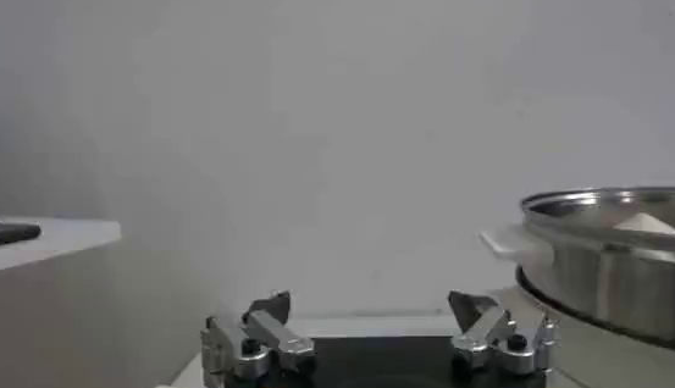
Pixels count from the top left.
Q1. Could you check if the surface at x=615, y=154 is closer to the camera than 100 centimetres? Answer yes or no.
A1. Yes

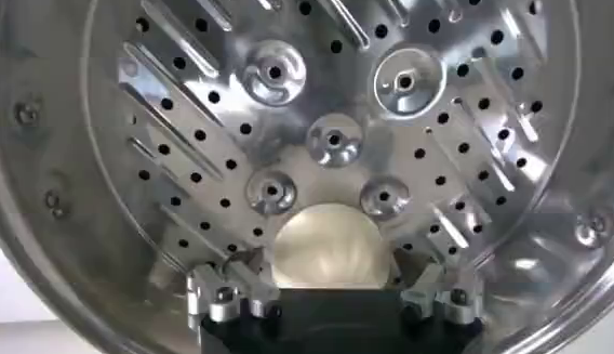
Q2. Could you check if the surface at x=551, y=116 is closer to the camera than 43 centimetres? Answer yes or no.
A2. Yes

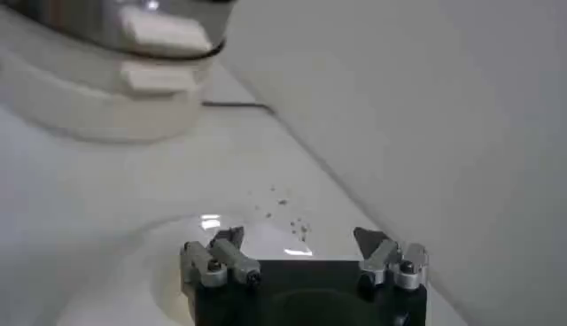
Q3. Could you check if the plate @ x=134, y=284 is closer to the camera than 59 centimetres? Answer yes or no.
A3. Yes

